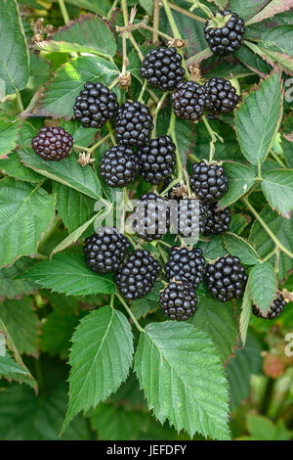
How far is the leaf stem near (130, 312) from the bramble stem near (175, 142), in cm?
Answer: Looks like 9.1 cm.
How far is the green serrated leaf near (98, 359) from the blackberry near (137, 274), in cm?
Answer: Looks like 4.8 cm.
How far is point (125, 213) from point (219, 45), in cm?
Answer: Looks like 9.6 cm.
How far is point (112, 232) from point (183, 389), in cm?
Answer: Looks like 8.8 cm.
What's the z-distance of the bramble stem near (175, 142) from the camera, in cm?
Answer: About 41.3 cm from the camera.
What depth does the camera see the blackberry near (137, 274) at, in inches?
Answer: Its depth is about 16.0 in.
